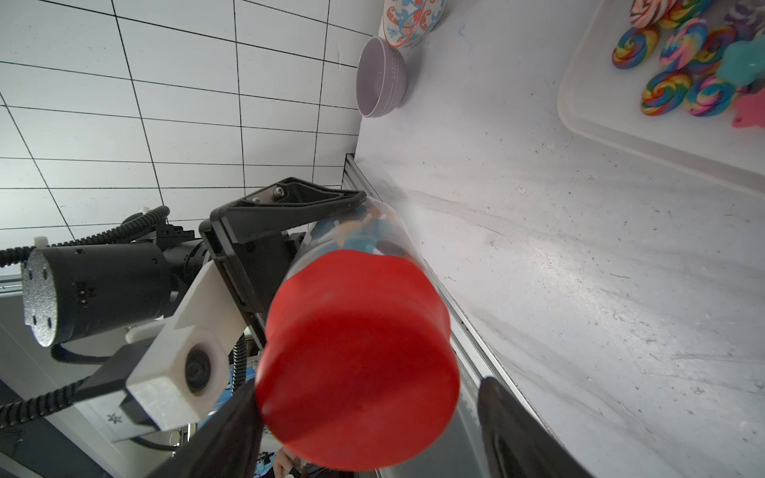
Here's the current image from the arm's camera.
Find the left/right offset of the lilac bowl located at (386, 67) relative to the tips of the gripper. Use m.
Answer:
0.019 right
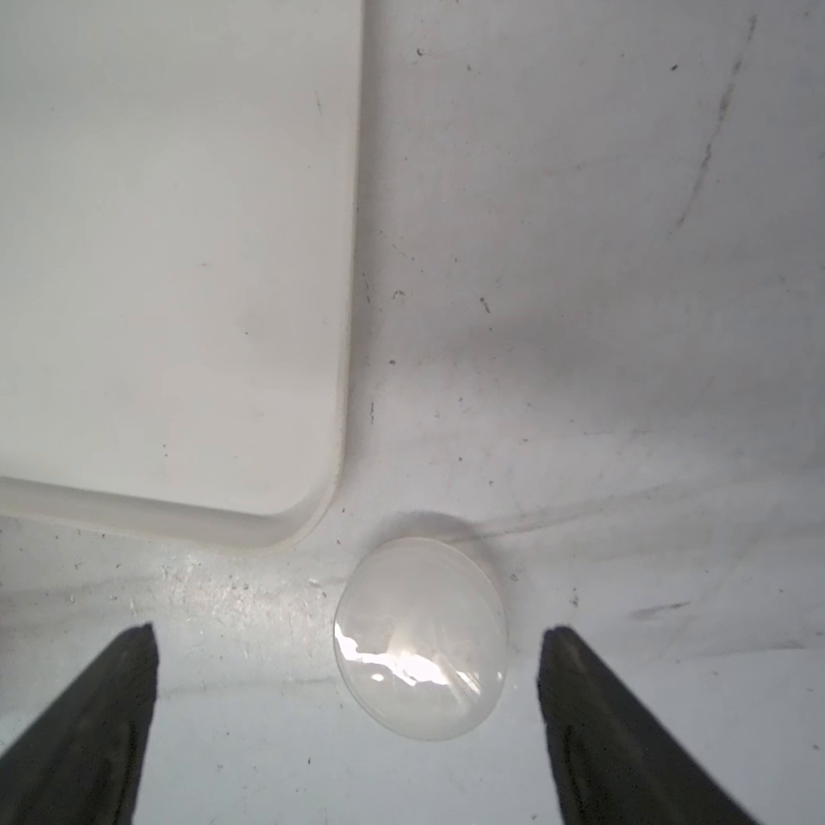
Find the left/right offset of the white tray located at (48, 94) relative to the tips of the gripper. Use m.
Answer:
0.121 left
